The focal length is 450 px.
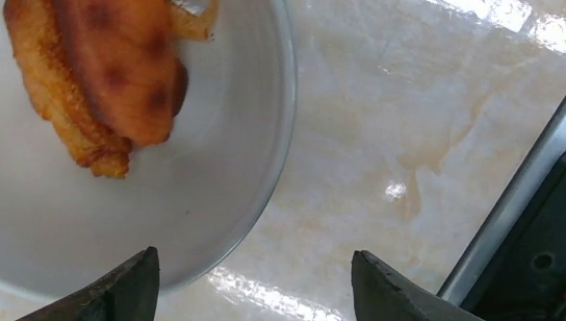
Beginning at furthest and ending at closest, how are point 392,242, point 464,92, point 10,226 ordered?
point 392,242
point 464,92
point 10,226

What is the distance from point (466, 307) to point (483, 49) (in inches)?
4.56

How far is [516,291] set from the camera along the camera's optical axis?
204 mm

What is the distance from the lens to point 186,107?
0.20 m

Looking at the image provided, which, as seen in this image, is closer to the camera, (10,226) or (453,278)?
(10,226)

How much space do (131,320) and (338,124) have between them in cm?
12.3

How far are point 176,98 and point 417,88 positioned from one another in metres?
0.10

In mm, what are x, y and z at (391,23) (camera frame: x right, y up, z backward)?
(43, 54, -187)

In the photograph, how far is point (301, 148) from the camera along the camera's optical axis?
20.5 cm

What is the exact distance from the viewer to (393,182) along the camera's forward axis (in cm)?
20.5

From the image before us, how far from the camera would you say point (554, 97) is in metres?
0.19

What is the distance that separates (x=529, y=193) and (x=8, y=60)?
231 mm

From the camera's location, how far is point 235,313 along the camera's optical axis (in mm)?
234

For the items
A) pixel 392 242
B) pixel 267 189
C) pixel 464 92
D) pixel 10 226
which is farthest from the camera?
pixel 392 242

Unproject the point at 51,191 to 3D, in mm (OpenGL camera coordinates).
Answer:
(-99, -13, -188)

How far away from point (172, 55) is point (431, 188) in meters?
0.12

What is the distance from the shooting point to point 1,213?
0.17 meters

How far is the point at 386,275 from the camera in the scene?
0.12 meters

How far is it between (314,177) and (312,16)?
69 mm

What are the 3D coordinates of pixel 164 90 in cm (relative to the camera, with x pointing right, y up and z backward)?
(-4.6, 2.7, -17.7)

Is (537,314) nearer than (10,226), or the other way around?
(10,226)

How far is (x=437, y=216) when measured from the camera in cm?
20.7
